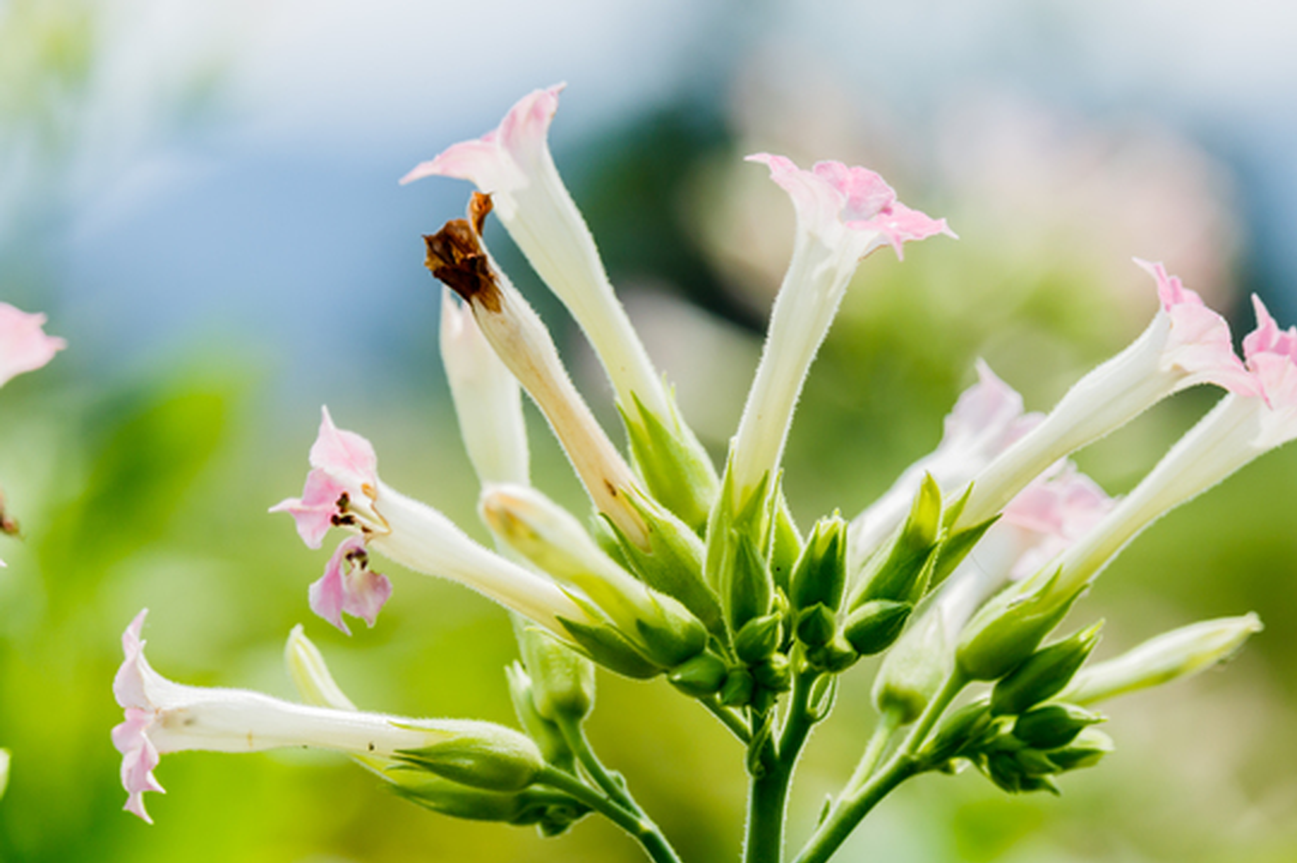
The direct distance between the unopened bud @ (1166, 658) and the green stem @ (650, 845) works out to 7 cm.
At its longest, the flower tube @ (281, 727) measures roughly 5 cm.
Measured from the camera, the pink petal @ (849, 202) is 20 cm away.
